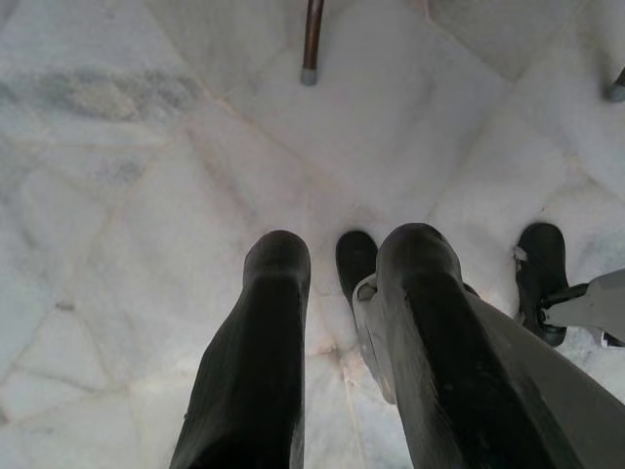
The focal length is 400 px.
If I'm looking through this camera, how far away is the point at (571, 175)? Reply in plain English.
Answer: Close to 59.9 cm.
Find the distance between the point at (106, 435) and the camera. Reply in plain English.
Answer: Close to 65.8 cm.
Tell me if the point at (351, 19) is beyond 30 cm from the camera.
Answer: Yes.
Depth estimate for the point at (388, 106), please. Reply in plain English.
Answer: The depth is 60.1 cm.
Estimate the distance between the camera and the point at (335, 63). Reply in plain English.
Answer: About 59.9 cm from the camera.
What's the distance from my viewpoint to the point at (333, 147)? Reply in plain English.
Answer: That's 60.6 cm.
Estimate how far from the lens the point at (62, 442) is. Reply in plain English.
Answer: 66.3 cm, roughly.
